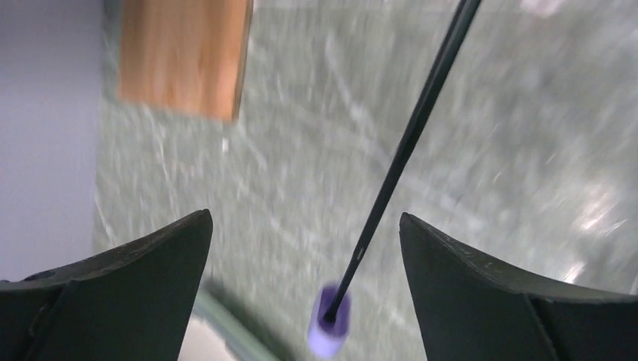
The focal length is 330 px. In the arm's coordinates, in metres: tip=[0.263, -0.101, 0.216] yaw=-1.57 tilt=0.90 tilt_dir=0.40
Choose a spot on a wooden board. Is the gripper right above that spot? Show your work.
Wooden board: at (184, 35)
Going straight down, the gripper lands at: (400, 185)
Gap right in the image ≈ -0.277 m
Gap up in the image ≈ 0.184 m
Image right, in the arm's axes = (cos(yaw), sin(yaw)) = (cos(-1.57), sin(-1.57)) = (0.001, -1.000)
Image up, in the arm's axes = (-sin(yaw), cos(yaw)) = (1.000, 0.001)
Move = gap right × image right + gap up × image up = -0.277 × (0.001, -1.000) + 0.184 × (1.000, 0.001) = (0.184, 0.277) m
Target = tip + move = (0.263, -0.101) + (0.184, 0.277) = (0.447, 0.176) m
Distance to move = √(0.184² + 0.277²) = 0.333 m
Lined up (within 0.02 m)? 0.333 ≥ 0.02, so no
